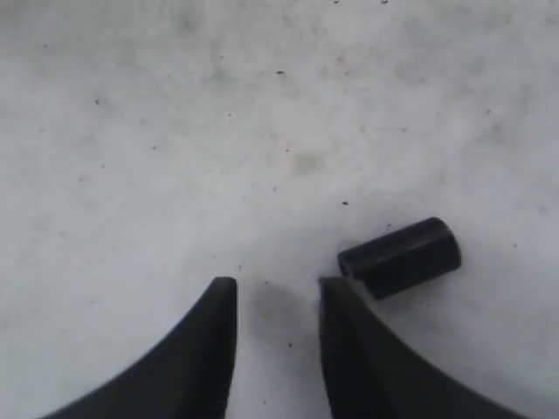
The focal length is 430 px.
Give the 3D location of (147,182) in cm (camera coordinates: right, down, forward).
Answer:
(-4.5, -0.3, 14.6)

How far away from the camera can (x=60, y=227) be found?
0.143 metres

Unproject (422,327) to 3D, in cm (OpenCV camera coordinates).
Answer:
(4.6, 4.4, 13.9)

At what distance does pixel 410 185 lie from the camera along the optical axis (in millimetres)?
146

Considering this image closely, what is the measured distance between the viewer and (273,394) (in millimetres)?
136

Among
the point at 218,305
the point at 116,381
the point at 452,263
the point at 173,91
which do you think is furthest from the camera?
the point at 173,91

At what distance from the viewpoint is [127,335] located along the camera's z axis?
0.139 m

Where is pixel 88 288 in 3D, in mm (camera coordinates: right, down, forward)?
(-62, 32, 141)

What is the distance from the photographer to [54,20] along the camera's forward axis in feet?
0.506

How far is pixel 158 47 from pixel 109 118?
0.099 feet

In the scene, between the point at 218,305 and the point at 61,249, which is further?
the point at 61,249

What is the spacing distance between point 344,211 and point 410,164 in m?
0.028

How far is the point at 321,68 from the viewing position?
152 mm

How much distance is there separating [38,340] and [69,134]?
6.8cm

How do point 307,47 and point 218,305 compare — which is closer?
point 218,305

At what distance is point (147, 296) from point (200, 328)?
0.059 m

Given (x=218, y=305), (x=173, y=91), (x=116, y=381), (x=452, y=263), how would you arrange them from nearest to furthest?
(x=116, y=381), (x=218, y=305), (x=452, y=263), (x=173, y=91)

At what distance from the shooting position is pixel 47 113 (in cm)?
14.9

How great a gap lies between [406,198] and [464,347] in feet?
0.166

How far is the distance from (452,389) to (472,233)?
0.085 metres

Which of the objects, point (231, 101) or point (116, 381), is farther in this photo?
point (231, 101)

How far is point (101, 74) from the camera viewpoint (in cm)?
15.1

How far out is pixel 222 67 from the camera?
0.498ft
